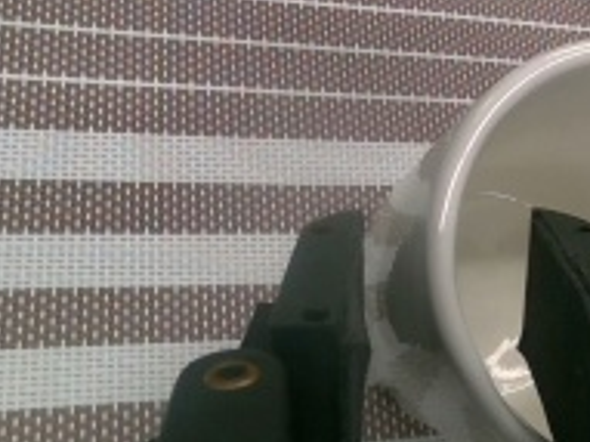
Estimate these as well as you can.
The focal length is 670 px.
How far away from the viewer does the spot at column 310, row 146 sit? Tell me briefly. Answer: Looks like 6.1 inches.
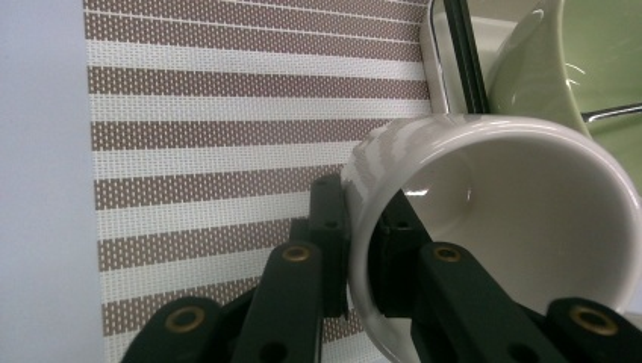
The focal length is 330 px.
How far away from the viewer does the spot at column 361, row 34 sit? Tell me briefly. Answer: Looks like 6.9 inches.
